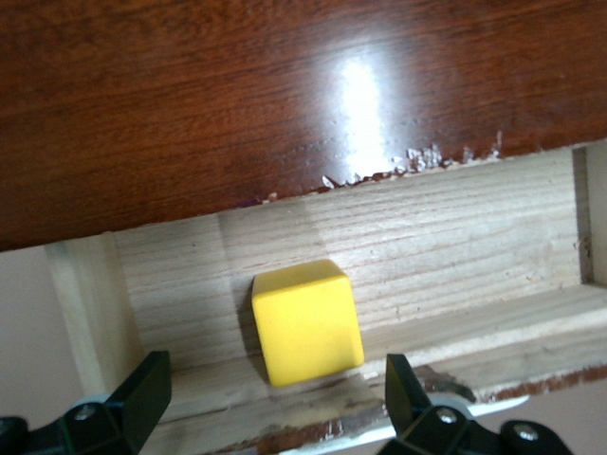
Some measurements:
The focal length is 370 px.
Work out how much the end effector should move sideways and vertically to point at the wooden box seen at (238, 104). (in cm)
left 1.3 and up 10.7

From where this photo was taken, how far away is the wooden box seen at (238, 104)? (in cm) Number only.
12.9

